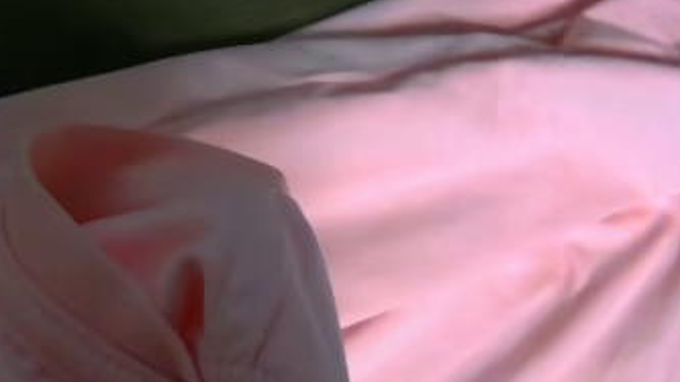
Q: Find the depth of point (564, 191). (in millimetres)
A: 235 millimetres, roughly.
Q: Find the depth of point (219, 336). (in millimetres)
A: 99 millimetres, roughly.
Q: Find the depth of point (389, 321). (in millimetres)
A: 213 millimetres, roughly.
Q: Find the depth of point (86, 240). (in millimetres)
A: 112 millimetres, roughly.
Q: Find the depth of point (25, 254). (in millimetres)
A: 112 millimetres, roughly.
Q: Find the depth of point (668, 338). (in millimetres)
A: 252 millimetres, roughly.
